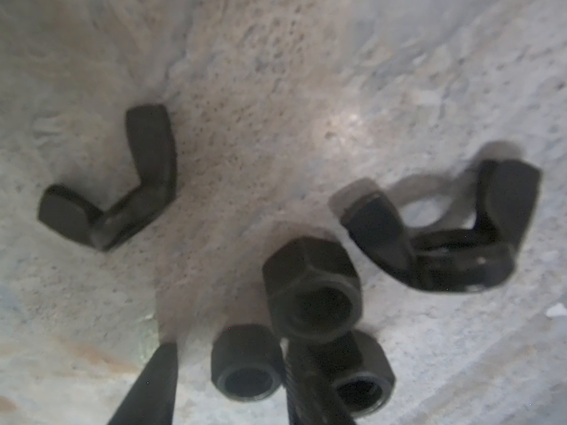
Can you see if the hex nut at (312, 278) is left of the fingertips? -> No
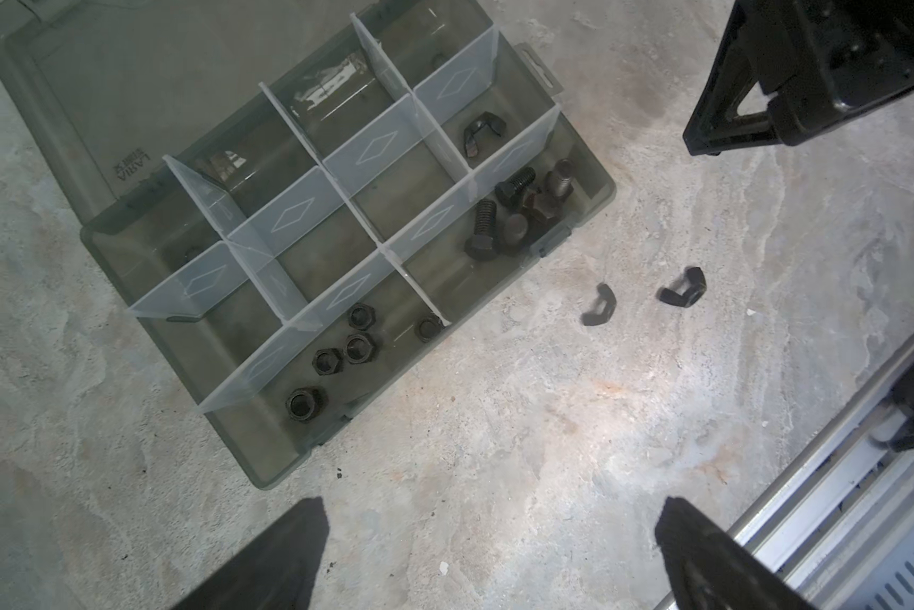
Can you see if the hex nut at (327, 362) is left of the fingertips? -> Yes
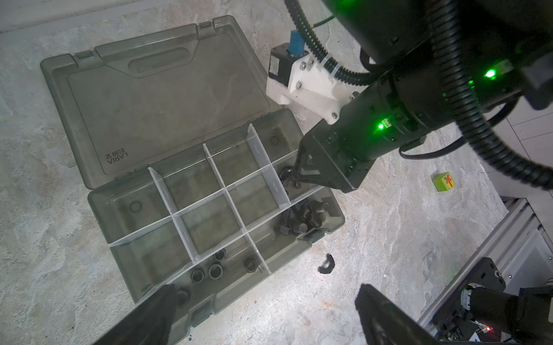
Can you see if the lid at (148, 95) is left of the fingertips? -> Yes
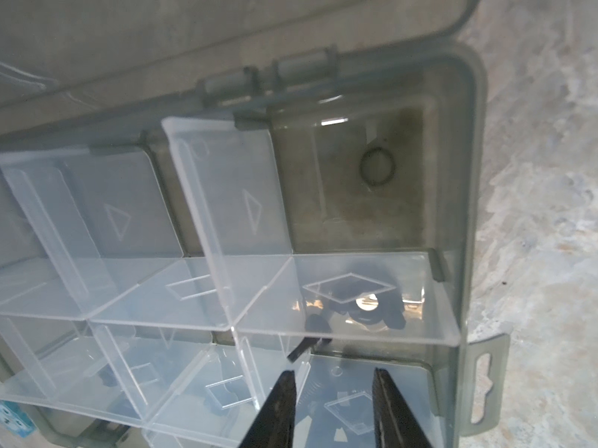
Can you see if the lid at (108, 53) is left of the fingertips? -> Yes
